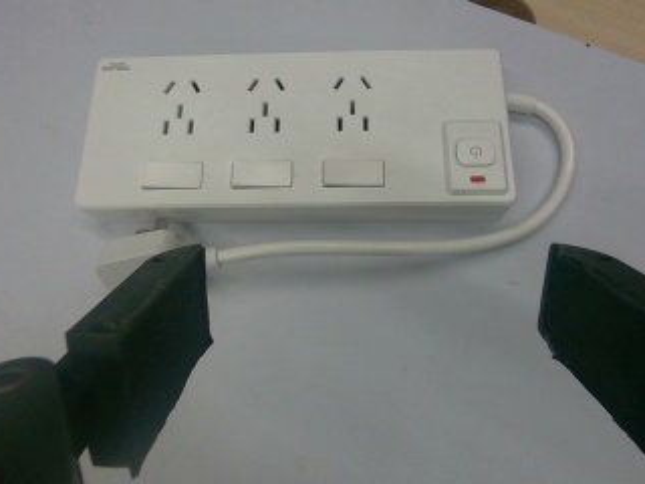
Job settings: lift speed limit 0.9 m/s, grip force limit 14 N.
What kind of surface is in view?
Things are resting on a plain, pale, flat surface.
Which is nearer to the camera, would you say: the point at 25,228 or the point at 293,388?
The point at 293,388
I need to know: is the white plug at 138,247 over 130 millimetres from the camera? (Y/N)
Y
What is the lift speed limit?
The lift speed limit is 0.9 m/s.
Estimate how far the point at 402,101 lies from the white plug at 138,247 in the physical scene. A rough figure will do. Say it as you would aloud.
One hundred forty-three millimetres
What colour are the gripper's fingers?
The gripper's fingers are black.
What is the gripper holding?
Nothing, it's empty.
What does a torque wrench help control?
How tightly a fastener is turned
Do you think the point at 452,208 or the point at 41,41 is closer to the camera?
The point at 452,208
